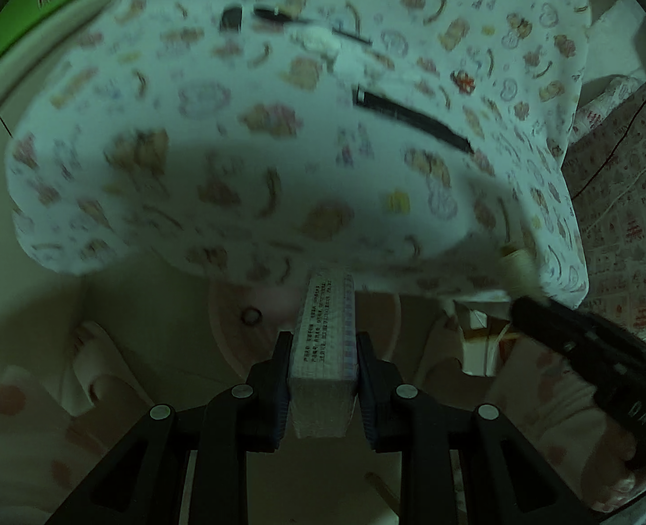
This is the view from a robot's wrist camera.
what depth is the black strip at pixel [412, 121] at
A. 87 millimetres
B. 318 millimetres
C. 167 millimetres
C
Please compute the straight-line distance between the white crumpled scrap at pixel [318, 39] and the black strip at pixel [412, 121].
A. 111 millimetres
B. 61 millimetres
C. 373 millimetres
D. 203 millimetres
A
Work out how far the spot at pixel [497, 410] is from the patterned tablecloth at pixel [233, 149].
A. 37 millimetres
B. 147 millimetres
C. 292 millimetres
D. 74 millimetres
B
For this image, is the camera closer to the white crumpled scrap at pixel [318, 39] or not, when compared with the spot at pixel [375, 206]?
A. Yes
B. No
B
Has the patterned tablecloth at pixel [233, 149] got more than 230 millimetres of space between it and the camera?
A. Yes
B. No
B
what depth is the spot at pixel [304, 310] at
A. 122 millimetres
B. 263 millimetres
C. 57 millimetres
A
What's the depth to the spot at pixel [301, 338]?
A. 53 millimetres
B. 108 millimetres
B
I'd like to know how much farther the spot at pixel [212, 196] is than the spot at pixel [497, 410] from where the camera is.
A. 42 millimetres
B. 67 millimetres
B
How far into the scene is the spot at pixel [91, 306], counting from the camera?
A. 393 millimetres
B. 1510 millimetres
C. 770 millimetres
A
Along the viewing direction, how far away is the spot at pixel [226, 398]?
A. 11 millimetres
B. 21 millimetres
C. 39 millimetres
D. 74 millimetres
D
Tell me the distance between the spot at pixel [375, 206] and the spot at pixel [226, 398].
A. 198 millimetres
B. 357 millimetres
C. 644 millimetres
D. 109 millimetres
D
